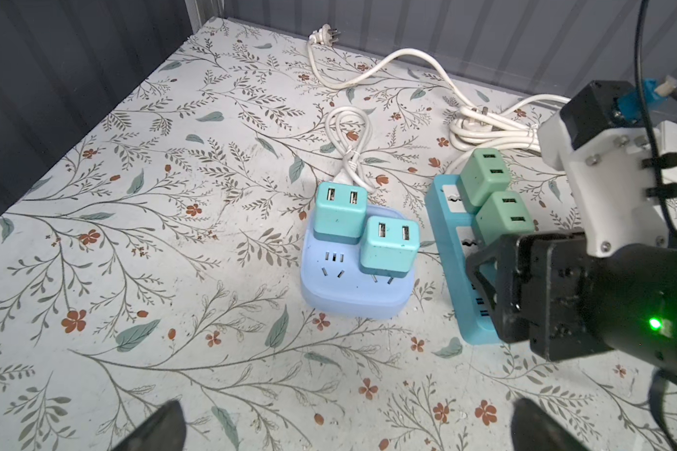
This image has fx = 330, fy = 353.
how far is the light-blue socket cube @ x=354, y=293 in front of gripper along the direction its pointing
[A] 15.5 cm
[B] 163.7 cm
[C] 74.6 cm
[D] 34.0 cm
[A]
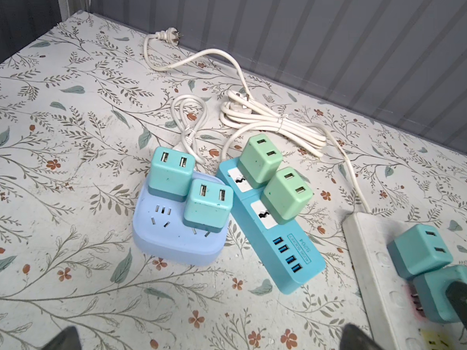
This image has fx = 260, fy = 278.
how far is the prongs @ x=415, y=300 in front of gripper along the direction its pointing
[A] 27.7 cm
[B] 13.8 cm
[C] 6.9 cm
[B]
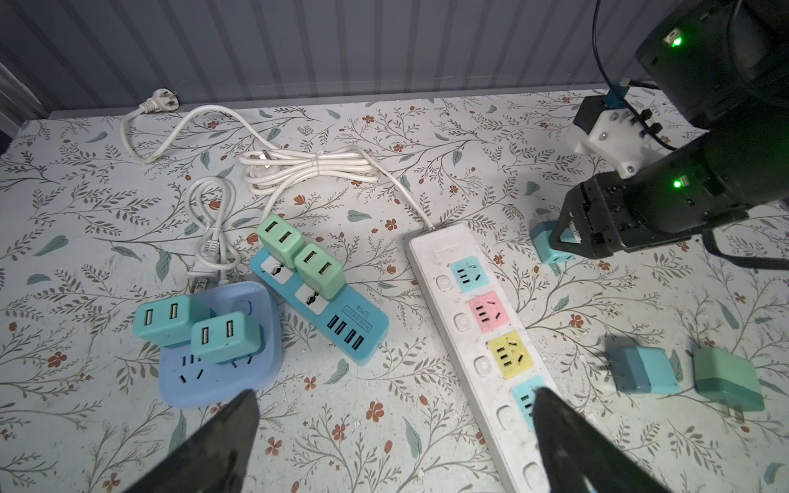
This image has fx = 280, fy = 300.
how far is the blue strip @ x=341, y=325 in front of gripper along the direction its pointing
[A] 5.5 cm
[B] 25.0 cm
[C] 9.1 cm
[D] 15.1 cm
[D]
